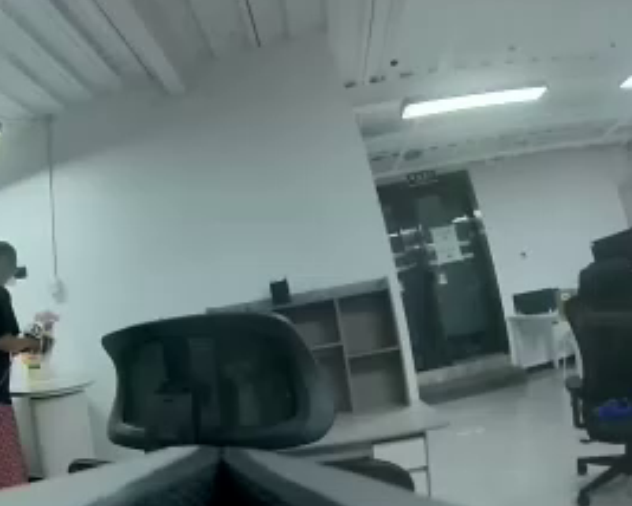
Q1. What's the depth of pixel (176, 107) in this frame?
A1. 6.7 ft.

Q2. Which of pixel (39, 119) and pixel (22, 367) is the camera farther from?
A2. Pixel (39, 119).

Q3. How far off is pixel (472, 81) from whoever took this picture?
A3. 9.9 ft.

Q4. What's the straight distance from pixel (22, 367) over to pixel (472, 81)?
A4. 13.5 ft.

